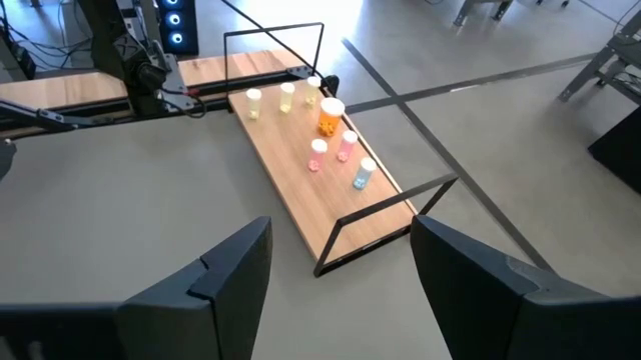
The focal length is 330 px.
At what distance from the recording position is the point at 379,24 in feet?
9.247

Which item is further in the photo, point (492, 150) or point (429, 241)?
point (492, 150)

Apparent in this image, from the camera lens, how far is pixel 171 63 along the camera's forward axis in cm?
72.7

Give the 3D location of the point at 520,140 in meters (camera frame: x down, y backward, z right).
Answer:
(-0.252, -2.173, 1.349)

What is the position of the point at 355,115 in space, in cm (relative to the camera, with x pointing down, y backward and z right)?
(-39.4, -205.6, 22.6)

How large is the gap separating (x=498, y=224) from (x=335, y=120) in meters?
1.483

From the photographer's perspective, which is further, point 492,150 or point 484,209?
point 492,150

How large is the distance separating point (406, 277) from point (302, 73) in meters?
0.525

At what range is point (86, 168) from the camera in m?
0.563

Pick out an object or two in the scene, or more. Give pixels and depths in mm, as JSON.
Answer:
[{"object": "shelf", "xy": [300, 200], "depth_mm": 552}]

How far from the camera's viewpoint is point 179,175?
1.934 ft

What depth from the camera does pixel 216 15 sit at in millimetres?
2416

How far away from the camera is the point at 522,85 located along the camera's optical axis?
8.488 ft

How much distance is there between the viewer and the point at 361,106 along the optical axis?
2123mm

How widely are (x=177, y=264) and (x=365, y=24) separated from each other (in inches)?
109.22

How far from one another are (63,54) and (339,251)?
90.40 inches

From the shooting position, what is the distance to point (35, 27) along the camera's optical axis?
204.8 centimetres

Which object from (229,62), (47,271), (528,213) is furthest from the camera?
(528,213)
